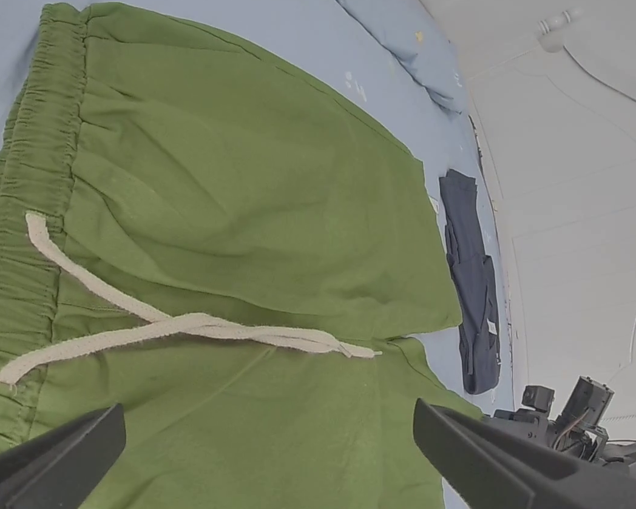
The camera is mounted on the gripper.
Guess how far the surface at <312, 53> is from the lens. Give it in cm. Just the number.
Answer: 34.6
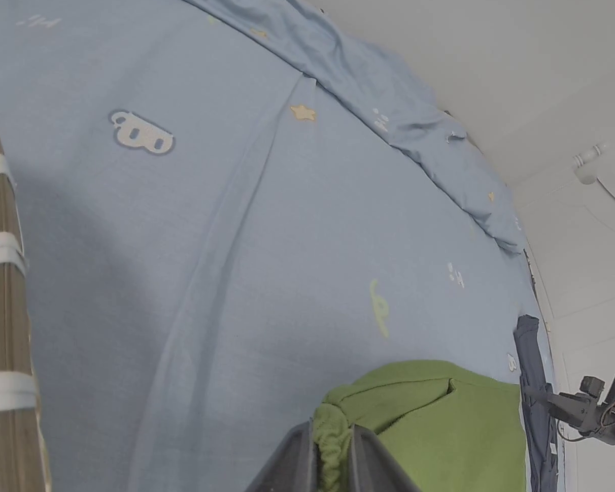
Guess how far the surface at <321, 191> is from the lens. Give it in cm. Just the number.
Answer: 25.1
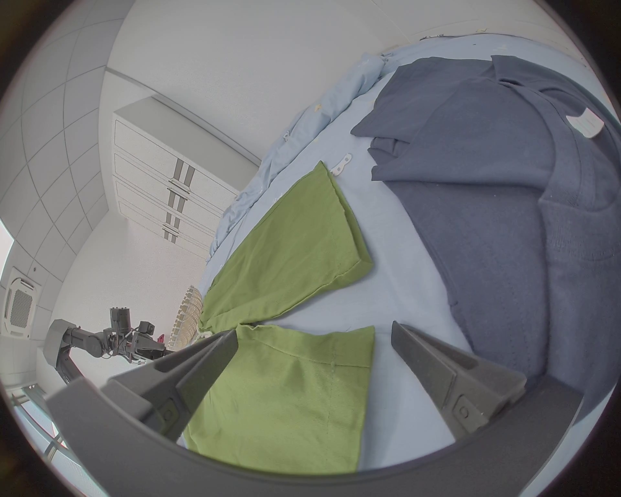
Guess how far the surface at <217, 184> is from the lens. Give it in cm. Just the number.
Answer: 128.2
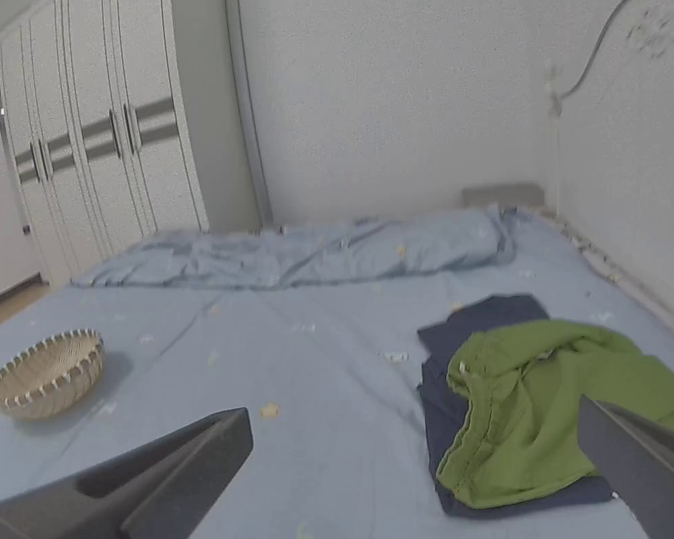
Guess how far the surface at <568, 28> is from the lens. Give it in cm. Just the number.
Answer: 79.3
